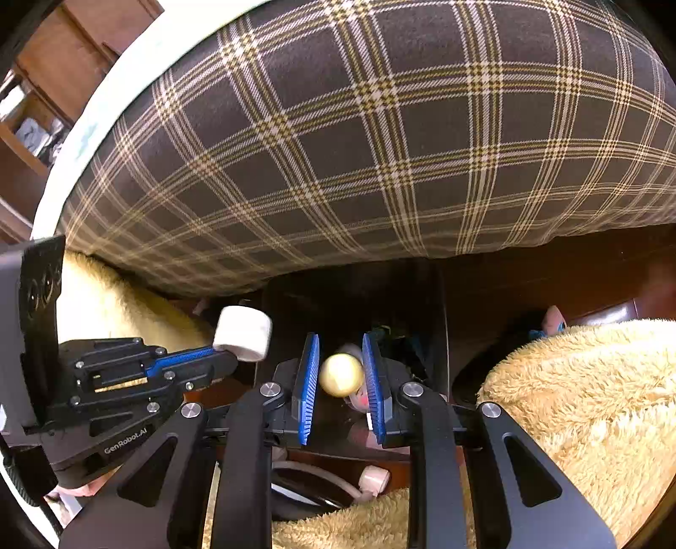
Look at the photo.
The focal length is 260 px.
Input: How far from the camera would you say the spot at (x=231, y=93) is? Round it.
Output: 3 inches
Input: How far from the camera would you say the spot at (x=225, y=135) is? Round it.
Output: 4 inches
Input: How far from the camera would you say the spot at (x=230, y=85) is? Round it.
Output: 3 inches
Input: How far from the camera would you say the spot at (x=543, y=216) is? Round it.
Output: 5 inches
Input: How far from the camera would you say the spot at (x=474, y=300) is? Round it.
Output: 13 inches
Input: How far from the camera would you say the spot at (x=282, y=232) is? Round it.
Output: 7 inches
